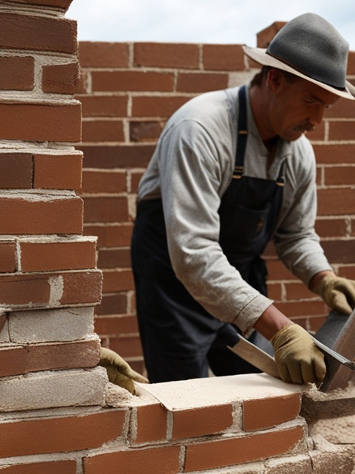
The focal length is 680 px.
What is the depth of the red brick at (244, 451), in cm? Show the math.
Endpoints: (184, 460), (302, 438)
True span ≈ 35.4 cm
Span in pixels = √((302 - 184)² + (460 - 438)²) = 120 px
Depth = focal length · true span / span in pixels = 680 · 35.4 / 120 = 200.6 cm
